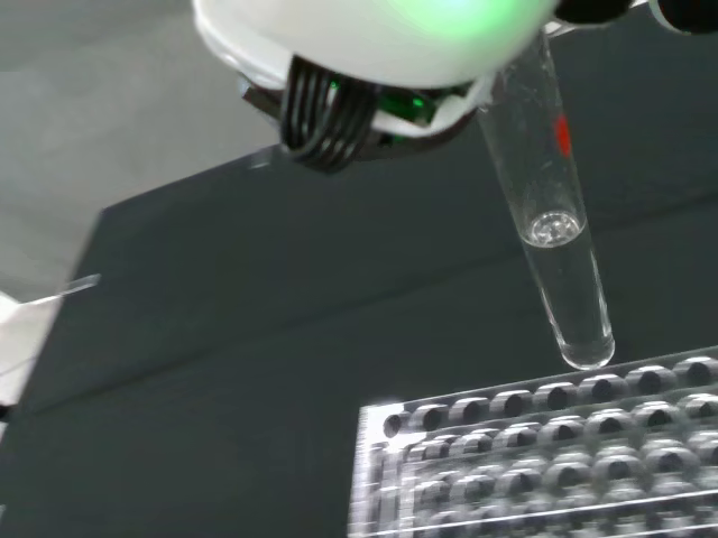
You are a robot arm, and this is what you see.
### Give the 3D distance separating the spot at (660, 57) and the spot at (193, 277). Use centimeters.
52.4cm

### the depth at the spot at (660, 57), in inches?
27.0in

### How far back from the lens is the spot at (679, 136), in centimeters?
59.6cm

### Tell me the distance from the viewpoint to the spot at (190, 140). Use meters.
1.568m

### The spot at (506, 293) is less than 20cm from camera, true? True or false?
false

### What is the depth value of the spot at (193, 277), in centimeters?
72.9cm

